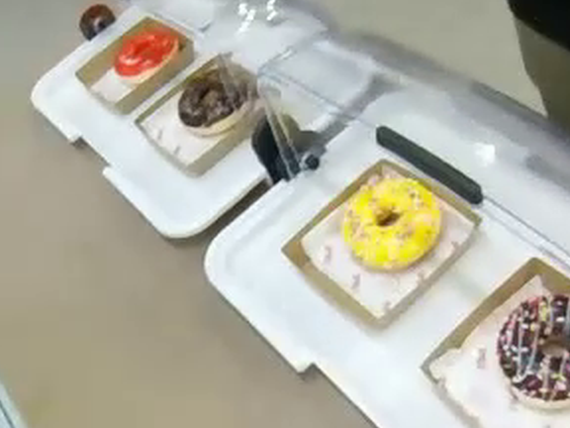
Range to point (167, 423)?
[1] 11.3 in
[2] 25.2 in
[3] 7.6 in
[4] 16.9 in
2
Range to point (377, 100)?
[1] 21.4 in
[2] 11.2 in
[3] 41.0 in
1
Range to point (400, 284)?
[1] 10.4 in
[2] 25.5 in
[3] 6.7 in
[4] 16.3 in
2
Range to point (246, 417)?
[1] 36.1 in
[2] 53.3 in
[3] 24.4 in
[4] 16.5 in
3
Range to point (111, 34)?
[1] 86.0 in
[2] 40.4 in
2
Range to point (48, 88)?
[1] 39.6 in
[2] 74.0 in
1
